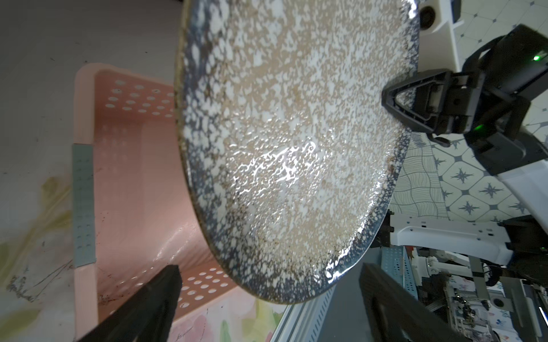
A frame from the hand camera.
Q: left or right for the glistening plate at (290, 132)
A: Right.
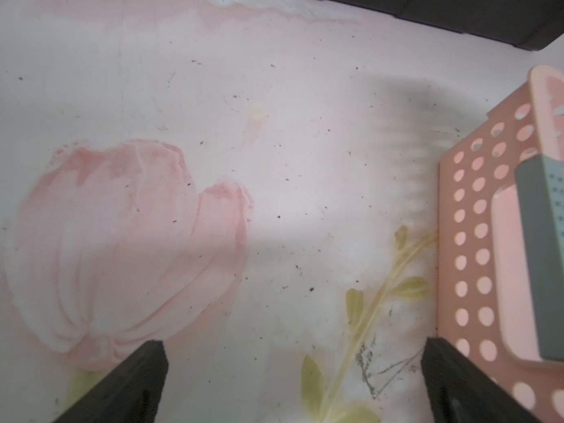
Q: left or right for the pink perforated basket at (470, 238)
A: Right.
